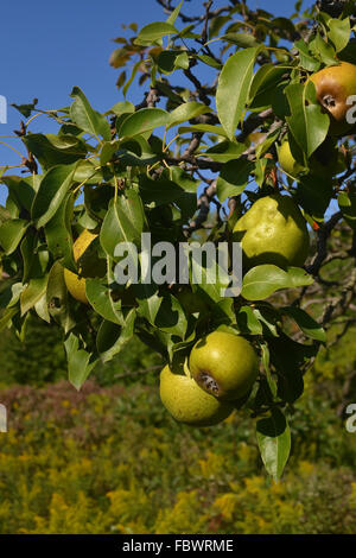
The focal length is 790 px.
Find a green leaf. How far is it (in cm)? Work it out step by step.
Pixel: (235, 89)
Endpoints: (229, 138), (246, 49)
Span in pixels = √((246 − 229)² + (138 − 49)²) = 91 px
Physical span ≈ 7.5 cm
Depth = focal length × physical span / span in pixels = 790 × 7.5 / 91 = 65.1 cm
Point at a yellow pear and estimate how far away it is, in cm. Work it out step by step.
Pixel: (273, 233)
Endpoints: (241, 217), (307, 251)
Span in pixels = √((307 − 241)² + (251 − 217)²) = 74 px
Physical span ≈ 6.7 cm
Depth = focal length × physical span / span in pixels = 790 × 6.7 / 74 = 71.5 cm
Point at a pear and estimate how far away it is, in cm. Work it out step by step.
Pixel: (190, 400)
Endpoints: (160, 381), (223, 419)
Span in pixels = √((223 − 160)² + (419 − 381)²) = 74 px
Physical span ≈ 6.6 cm
Depth = focal length × physical span / span in pixels = 790 × 6.6 / 74 = 70.5 cm
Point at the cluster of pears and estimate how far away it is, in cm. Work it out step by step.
Pixel: (210, 380)
Endpoints: (172, 416), (250, 344)
Span in pixels = √((250 − 172)² + (416 − 344)²) = 106 px
Physical span ≈ 9.0 cm
Depth = focal length × physical span / span in pixels = 790 × 9.0 / 106 = 67.1 cm
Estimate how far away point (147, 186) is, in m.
0.659
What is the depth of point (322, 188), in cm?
71.1
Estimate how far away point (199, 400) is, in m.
0.704
